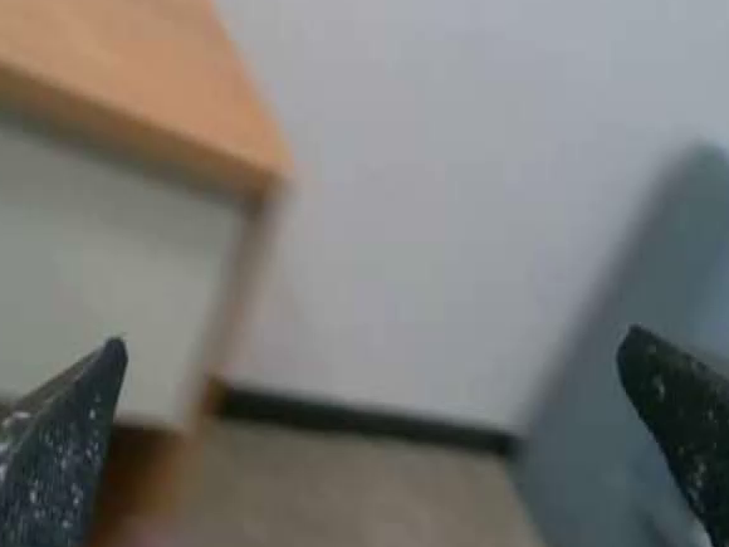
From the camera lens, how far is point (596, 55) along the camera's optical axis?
737mm

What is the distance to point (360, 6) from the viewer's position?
2.153ft

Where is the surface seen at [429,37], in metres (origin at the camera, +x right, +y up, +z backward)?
(0.070, 0.193, -0.680)

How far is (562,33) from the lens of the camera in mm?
699

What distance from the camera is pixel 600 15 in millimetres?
705

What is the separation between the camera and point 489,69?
0.681 m

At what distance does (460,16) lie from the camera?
673 mm

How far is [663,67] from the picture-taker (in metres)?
0.780

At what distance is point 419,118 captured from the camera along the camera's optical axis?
70.4cm

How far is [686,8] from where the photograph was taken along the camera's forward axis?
74.7 centimetres
